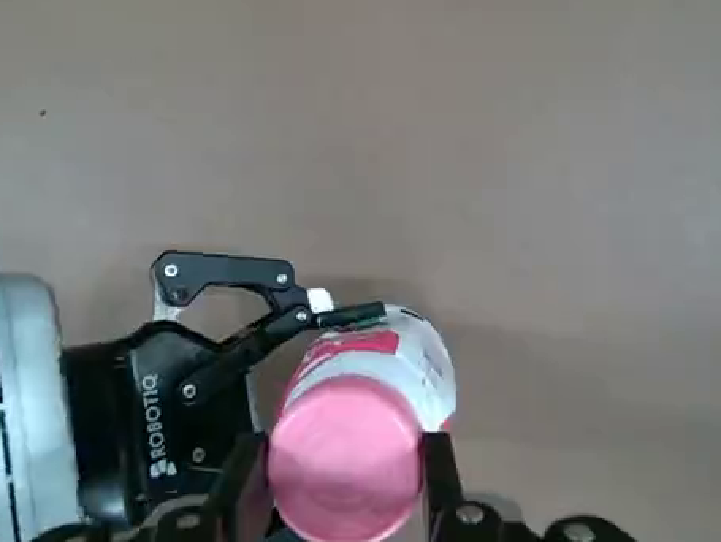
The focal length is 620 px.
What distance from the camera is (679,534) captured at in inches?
13.24

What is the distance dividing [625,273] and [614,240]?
0.064 ft

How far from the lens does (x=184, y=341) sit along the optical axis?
0.244 meters

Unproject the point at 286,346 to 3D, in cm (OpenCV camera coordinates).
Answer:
(-4.1, 4.1, 34.3)

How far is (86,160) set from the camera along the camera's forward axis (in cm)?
36.1

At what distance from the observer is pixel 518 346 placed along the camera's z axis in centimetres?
34.2

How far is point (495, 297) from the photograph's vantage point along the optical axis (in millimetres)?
342

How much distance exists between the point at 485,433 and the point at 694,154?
7.67 inches

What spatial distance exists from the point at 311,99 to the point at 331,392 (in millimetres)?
238

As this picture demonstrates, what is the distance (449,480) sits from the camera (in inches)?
4.82

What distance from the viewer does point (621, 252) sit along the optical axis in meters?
0.336

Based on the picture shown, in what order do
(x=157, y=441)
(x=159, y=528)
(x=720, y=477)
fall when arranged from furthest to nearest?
(x=720, y=477) > (x=157, y=441) > (x=159, y=528)

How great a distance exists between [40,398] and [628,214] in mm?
297

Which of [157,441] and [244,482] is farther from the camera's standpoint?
[157,441]

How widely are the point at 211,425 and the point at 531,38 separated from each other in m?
0.264

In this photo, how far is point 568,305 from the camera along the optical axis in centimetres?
33.9

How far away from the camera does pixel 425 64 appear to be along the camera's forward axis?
0.343 m

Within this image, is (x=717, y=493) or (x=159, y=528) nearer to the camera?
(x=159, y=528)

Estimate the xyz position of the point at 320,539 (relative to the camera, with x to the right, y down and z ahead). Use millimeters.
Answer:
(-9, 63, 146)

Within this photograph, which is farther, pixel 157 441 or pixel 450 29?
pixel 450 29

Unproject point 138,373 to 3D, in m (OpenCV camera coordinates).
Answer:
(-0.084, 0.039, 0.238)

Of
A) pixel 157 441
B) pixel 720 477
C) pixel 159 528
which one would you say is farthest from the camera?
pixel 720 477

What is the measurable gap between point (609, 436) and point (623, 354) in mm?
46
